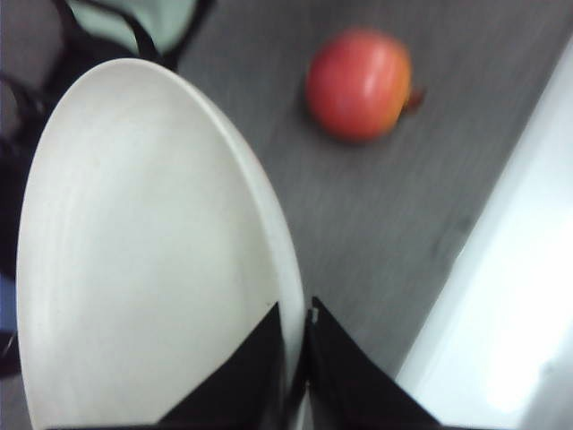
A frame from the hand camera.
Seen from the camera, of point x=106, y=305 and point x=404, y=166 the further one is point x=404, y=166.
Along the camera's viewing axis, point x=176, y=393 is 7 inches out.
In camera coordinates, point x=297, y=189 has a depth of 14 inches.
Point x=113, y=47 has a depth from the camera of 15 inches.
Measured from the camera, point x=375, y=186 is 14 inches away.
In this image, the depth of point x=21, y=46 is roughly 18 inches.
